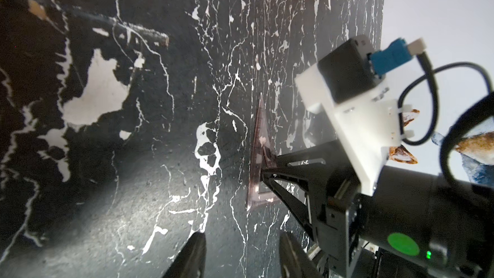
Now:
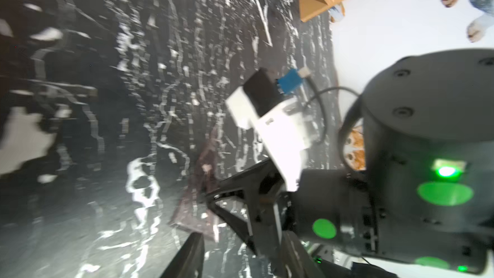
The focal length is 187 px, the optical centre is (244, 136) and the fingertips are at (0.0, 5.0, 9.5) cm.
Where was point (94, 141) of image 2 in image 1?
[168, 99]
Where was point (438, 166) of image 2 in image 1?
out of view
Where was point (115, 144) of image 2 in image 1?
[184, 104]
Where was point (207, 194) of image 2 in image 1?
[263, 169]
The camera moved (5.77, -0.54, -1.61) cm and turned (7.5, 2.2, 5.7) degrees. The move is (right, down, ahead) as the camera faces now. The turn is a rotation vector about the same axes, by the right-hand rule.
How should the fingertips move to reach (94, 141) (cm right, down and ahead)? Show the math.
Same point in image 1: (168, 99)
Lens distortion: small
Corrected for the turn = (168, 99) rotated by (-7.5, -2.2, -5.7) degrees = (159, 132)
Parallax in x = 159 - 94 = 65 px
Pixels from centre = 159 - 244 = -85 px
Depth = (focal length * move right - pixels from centre * move ahead) / parallax = (187 * 5.77 - (-85) * (-1.61)) / 65 = (1078.99 - 136.85) / 65 = 942.14 / 65 = 14.5 cm
Right of the camera = (x - centre x) * depth / focal length = (94 - 244) * 14.5 / 187 = -11.6 cm
Down from the camera = (y - centre y) * depth / focal length = (141 - 136) * 14.5 / 187 = 0.4 cm
From the fingertips = (right, down, depth) - fingertips = (-11.6, 0.4, 14.5) - (0.0, 5.0, 9.5) = (-11.6, -4.6, 5.0) cm
Between the fingers? no
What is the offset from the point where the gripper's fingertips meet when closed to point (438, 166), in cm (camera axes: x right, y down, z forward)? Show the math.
Same point in image 1: out of view, so can't triangulate
Estimated depth: about 8.1 cm
Right of the camera = (x - centre x) * depth / focal length = (438 - 244) * 8.1 / 187 = 8.4 cm
Down from the camera = (y - centre y) * depth / focal length = (166 - 136) * 8.1 / 187 = 1.3 cm
From the fingertips = (right, down, depth) - fingertips = (8.4, 1.3, 8.1) - (0.0, 5.0, 9.5) = (8.4, -3.7, -1.4) cm
Between the fingers? no
